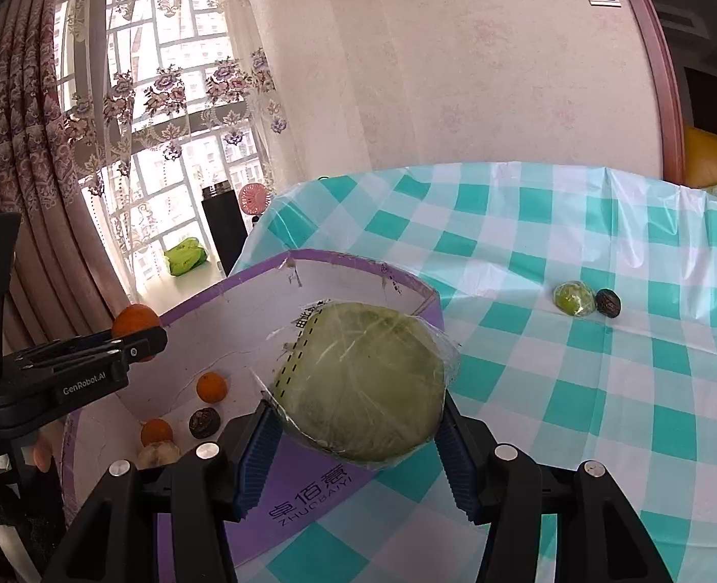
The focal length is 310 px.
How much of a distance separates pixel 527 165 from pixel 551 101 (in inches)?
16.02

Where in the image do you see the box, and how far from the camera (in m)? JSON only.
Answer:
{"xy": [264, 291], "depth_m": 0.390}

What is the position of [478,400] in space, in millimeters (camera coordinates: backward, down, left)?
(-265, 100, -112)

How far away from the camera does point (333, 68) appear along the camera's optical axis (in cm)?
76.2

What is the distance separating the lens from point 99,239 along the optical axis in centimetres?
56.6

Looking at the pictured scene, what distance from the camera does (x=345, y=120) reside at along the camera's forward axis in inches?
33.06

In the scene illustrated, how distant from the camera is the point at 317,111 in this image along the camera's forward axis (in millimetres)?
899

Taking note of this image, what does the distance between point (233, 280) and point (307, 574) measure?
32.4 centimetres

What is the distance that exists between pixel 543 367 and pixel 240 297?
0.36 metres

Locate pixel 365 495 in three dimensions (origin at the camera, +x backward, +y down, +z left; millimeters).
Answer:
(-205, 156, -6)

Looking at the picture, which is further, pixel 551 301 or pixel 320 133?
pixel 320 133

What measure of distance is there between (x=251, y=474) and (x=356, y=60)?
0.99 metres

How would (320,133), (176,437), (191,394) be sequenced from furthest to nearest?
(320,133) > (191,394) > (176,437)

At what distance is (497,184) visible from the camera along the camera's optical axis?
0.47m

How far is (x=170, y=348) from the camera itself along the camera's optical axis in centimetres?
32.9

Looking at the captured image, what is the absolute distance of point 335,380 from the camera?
0.311ft

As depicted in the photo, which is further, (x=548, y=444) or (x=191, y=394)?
(x=191, y=394)

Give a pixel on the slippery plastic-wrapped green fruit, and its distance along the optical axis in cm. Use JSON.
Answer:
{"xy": [363, 380], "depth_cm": 9.5}

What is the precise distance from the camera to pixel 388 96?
851 mm
